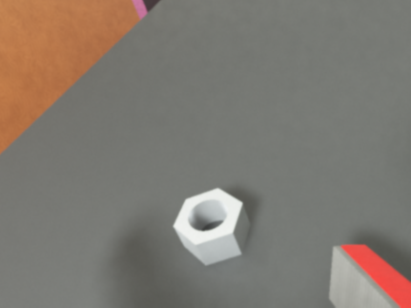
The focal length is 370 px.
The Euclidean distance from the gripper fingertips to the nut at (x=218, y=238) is 0.035 m.
